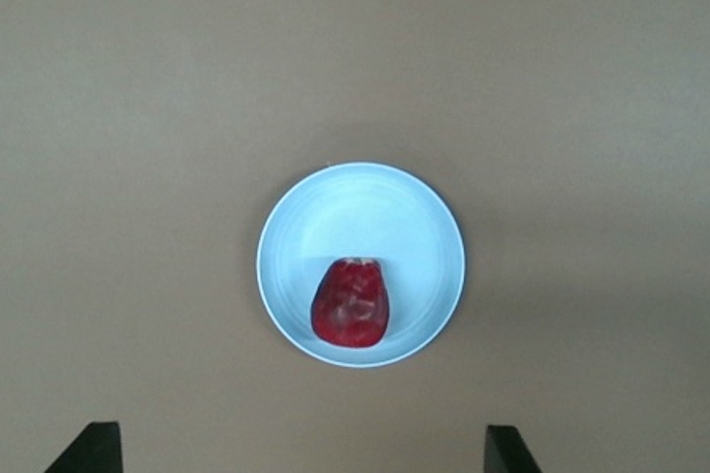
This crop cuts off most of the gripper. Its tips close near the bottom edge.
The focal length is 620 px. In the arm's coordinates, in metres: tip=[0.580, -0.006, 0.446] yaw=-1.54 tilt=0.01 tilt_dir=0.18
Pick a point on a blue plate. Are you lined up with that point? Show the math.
Blue plate: pixel (348, 210)
Going straight down, the gripper lands at: (332, 256)
Error right in the picture ≈ 0.016 m
Error up in the picture ≈ 0.046 m
Picture right, in the arm's axes = (cos(yaw), sin(yaw)) = (cos(-1.54), sin(-1.54)) = (0.031, -1.000)
Picture up, in the arm's axes = (-sin(yaw), cos(yaw)) = (1.000, 0.031)
Move = error right × picture right + error up × picture up = 0.016 × (0.031, -1.000) + 0.046 × (1.000, 0.031) = (0.046, -0.015) m
Goal = tip + move = (0.580, -0.006) + (0.046, -0.015) = (0.626, -0.021) m
Length of the move = √(0.046² + (-0.015)²) = 0.048 m
Lined up (within 0.02 m)? 0.048 ≥ 0.02, so no
